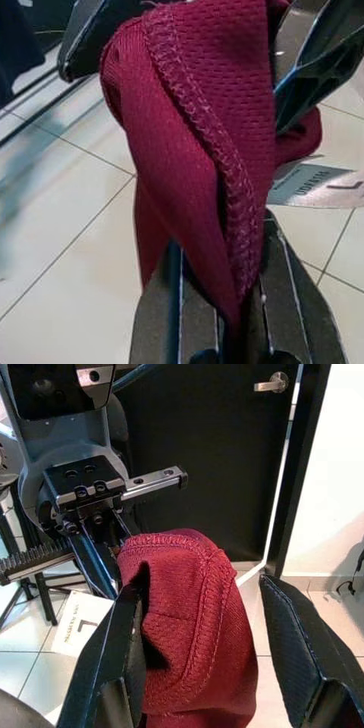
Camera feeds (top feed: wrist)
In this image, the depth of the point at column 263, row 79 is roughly 8.1 cm.
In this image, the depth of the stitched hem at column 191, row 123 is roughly 7.5 cm.
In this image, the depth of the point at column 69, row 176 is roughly 125.8 cm.
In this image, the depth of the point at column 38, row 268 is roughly 108.5 cm.
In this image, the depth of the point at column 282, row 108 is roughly 9.7 cm.
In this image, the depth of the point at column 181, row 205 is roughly 7.1 cm.
